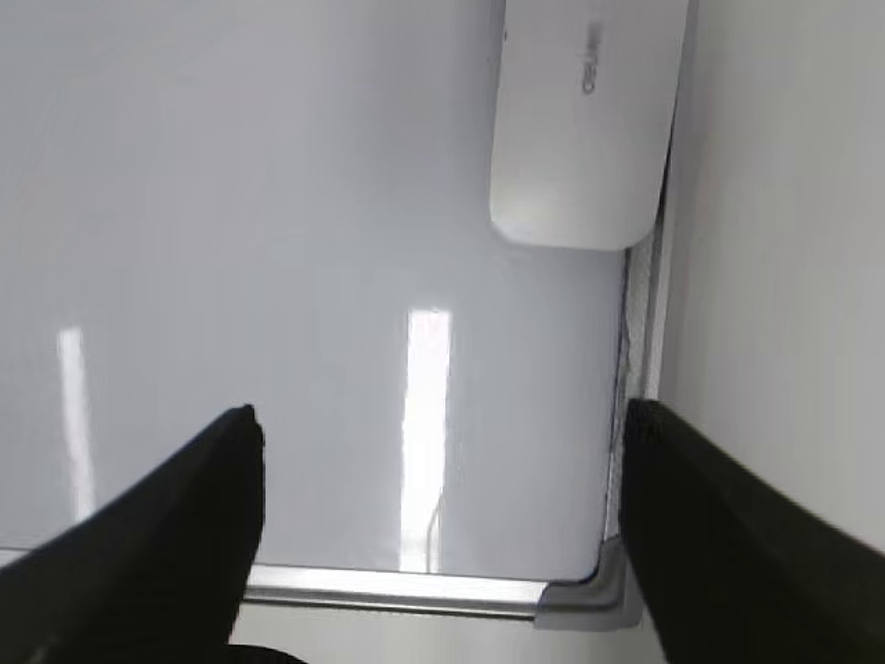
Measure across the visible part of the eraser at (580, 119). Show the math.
Real size: about 6.1 cm
Opposite edges: (495, 112), (670, 128)
Size in the image = sqrt((670 - 495)^2 + (128 - 112)^2) = 176 px
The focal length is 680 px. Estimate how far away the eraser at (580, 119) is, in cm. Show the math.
Depth = focal length * real size / size in the image = 680 * 6.1 / 176 = 23.6 cm
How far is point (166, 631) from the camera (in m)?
0.08
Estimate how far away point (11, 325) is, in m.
0.30
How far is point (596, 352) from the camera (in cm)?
28.7
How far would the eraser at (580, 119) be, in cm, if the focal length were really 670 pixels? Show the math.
Depth = focal length * real size / size in the image = 670 * 6.1 / 176 = 23.2 cm
